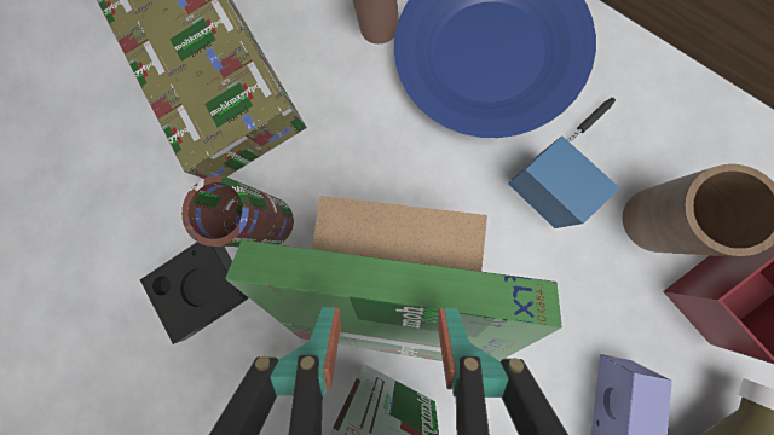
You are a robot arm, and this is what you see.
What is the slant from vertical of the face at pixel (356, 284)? Approx. 65°
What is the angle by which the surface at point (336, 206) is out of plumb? Approx. 90°
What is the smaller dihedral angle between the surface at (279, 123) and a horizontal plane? Approx. 90°
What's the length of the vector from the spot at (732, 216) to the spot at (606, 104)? Approx. 13 centimeters
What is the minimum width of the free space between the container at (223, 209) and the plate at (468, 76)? Approx. 15 centimeters
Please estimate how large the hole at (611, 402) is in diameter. Approx. 2 centimeters
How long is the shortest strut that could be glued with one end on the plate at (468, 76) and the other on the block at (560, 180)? Approx. 2 centimeters
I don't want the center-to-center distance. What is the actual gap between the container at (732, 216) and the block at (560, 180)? Approx. 3 centimeters
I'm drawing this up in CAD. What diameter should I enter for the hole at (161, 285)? Approx. 2 centimeters
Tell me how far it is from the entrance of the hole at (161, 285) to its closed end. Approx. 1 centimeter
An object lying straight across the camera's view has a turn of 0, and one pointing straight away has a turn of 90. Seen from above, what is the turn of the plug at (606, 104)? Approx. 43°
